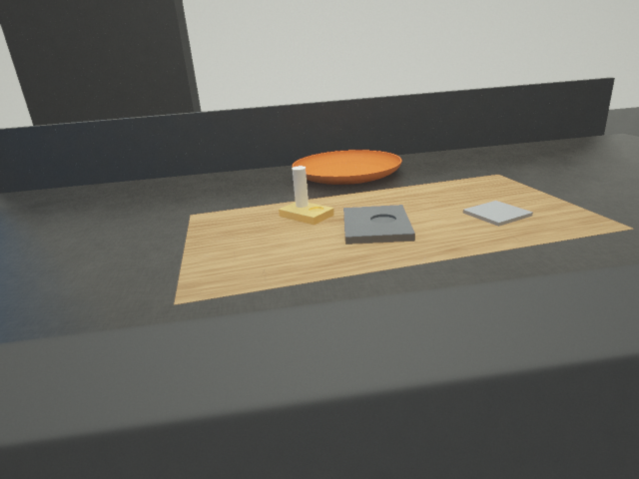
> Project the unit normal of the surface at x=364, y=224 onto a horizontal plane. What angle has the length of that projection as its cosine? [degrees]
89°
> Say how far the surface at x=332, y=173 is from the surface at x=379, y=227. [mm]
340 millimetres
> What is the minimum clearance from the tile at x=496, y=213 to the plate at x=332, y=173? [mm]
200 millimetres
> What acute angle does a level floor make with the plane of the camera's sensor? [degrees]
67°
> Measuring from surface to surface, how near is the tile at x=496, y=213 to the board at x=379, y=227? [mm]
87 millimetres
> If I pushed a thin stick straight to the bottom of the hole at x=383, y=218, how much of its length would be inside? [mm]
4 millimetres
